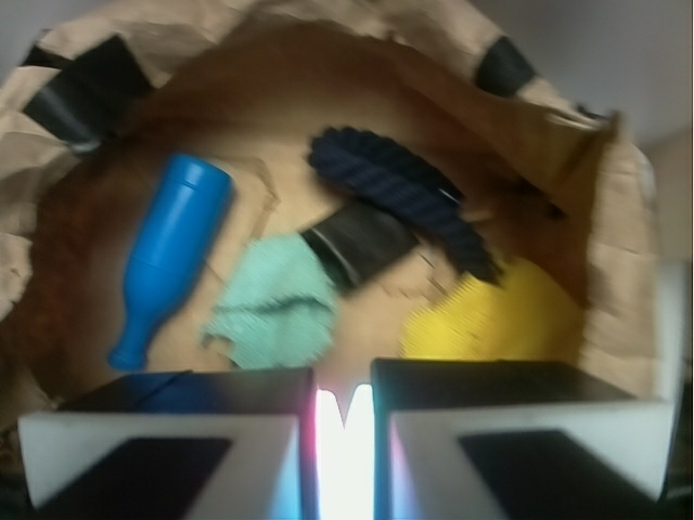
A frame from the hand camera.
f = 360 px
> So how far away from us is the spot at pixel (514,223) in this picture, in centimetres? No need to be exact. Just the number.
20
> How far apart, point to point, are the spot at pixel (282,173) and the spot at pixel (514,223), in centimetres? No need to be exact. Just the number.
13
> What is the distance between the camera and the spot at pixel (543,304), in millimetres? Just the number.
167
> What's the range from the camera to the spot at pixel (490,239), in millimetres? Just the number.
192
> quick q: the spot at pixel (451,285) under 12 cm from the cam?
no
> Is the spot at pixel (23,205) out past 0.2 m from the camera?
no
